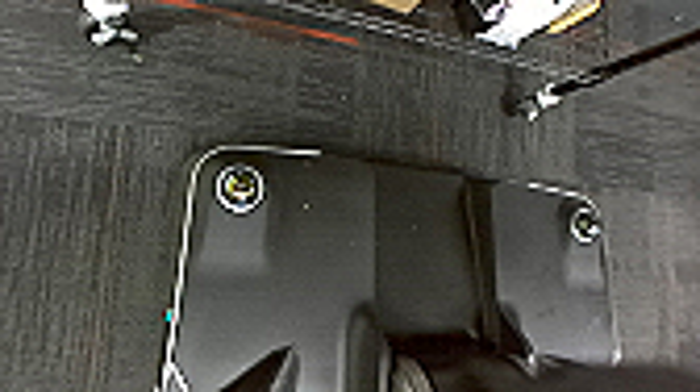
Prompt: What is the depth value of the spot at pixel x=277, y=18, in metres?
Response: Estimated at 0.719 m.

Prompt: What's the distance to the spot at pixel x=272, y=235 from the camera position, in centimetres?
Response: Roughly 42.7 cm from the viewpoint.

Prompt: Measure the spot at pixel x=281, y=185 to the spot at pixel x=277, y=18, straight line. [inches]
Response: approx 17.3 in

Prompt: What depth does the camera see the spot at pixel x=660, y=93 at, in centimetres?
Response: It's 105.7 cm away.

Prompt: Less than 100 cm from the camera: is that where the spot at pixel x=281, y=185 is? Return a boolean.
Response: True

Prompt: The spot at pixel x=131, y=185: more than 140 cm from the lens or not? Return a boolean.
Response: False

